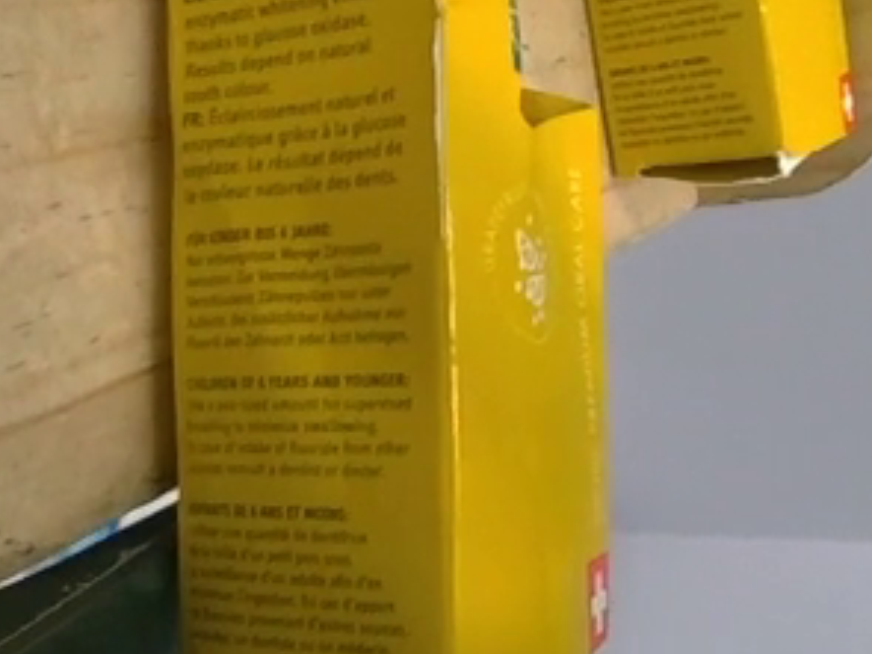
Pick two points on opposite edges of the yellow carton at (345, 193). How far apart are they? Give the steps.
Physical span ≈ 4.3 cm
Opposite edges: (176, 197), (599, 188)
Span in the image = √((599 − 176)² + (197 − 188)²) = 423 px
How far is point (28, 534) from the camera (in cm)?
10.7
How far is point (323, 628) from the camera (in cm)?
10.9
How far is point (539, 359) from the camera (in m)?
0.117
